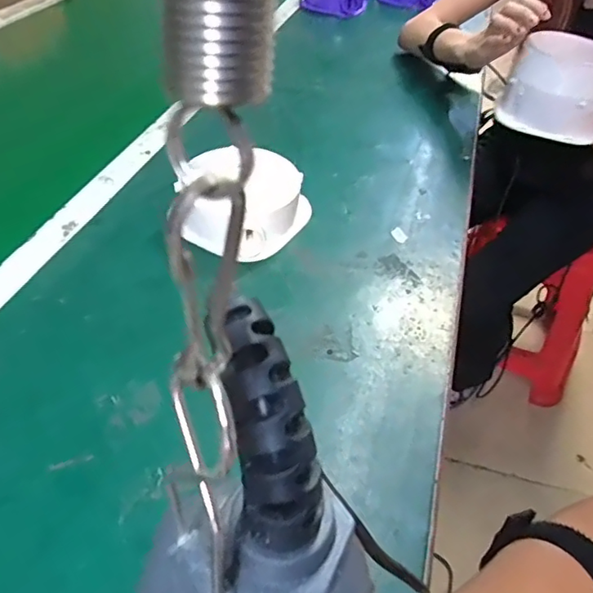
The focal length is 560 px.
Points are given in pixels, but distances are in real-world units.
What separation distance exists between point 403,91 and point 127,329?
1.969 feet

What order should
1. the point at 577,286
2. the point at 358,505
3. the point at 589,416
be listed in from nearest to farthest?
1. the point at 358,505
2. the point at 577,286
3. the point at 589,416

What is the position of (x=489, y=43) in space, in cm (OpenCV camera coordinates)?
(25.1, -32.8, 69.3)

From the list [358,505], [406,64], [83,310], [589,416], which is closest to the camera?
[358,505]

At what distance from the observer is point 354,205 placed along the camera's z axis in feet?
2.131

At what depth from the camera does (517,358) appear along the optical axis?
4.287ft

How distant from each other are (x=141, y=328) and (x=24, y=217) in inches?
24.52

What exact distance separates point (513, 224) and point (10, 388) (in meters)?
0.980

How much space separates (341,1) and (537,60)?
1.839 ft

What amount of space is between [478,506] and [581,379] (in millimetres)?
463

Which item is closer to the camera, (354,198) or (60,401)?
(60,401)

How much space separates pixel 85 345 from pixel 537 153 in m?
0.843

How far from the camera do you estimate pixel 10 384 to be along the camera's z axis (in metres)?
0.459

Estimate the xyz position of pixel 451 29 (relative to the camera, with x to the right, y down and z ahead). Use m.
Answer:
(0.238, -0.410, 0.823)

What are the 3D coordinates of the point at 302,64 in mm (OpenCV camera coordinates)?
(10, -384, 900)

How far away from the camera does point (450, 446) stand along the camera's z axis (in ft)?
4.051

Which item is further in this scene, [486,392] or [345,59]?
[486,392]

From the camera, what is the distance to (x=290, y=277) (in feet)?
1.796

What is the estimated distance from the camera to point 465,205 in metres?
0.663

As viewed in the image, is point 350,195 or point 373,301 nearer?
point 373,301

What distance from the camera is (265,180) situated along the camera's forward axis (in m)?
0.591

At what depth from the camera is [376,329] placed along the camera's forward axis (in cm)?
51.3

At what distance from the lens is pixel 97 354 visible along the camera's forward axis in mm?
486
